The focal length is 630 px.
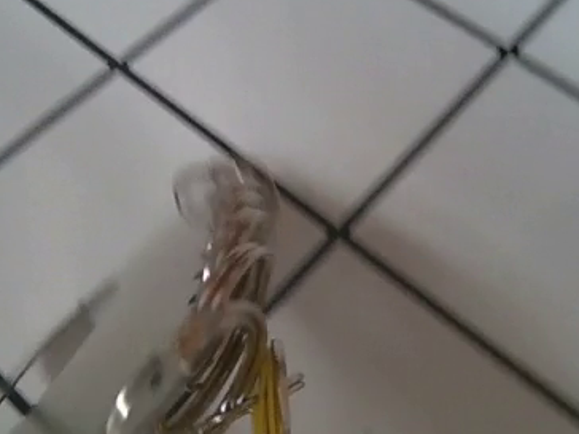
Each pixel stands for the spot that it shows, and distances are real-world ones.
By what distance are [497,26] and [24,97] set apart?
0.568ft

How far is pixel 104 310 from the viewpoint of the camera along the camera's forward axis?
0.588 feet

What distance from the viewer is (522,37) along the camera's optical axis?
0.790ft

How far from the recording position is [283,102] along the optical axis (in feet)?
0.722

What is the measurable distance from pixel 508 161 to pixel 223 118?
0.096 m

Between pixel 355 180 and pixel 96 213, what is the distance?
0.273 feet

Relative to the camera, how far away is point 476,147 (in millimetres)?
216

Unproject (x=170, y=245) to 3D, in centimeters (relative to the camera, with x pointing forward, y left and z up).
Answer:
(19.1, 3.6, -0.9)

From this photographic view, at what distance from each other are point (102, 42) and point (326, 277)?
0.120 meters

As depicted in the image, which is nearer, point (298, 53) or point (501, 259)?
point (501, 259)

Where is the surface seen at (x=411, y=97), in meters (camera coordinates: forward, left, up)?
(0.224, -0.042, 0.041)

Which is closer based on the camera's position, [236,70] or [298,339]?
[298,339]

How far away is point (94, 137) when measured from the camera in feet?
0.684

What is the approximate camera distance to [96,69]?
0.222m

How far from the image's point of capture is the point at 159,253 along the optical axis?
0.621 feet

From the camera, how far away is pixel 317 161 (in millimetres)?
209

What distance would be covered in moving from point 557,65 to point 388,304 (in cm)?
11.5

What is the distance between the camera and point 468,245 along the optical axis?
7.77 inches

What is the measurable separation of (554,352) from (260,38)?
0.475 feet

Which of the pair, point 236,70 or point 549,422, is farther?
point 236,70

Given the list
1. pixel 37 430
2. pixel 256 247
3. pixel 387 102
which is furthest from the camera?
pixel 387 102

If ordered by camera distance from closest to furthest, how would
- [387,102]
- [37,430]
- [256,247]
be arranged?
[37,430], [256,247], [387,102]

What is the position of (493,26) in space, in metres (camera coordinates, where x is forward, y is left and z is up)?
(0.243, -0.076, 0.070)
